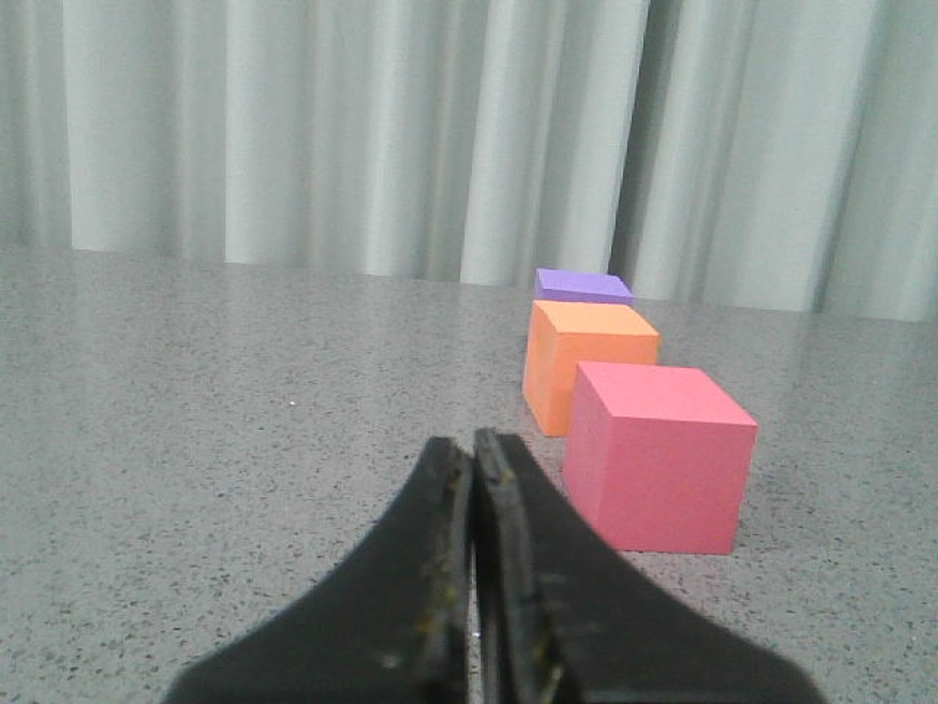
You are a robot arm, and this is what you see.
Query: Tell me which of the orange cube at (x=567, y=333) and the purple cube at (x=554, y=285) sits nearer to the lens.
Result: the orange cube
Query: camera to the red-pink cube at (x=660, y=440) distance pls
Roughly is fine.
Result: 11 in
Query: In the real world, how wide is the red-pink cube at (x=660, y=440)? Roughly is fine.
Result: 3 in
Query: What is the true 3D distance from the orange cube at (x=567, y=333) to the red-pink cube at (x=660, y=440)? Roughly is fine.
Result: 4 in
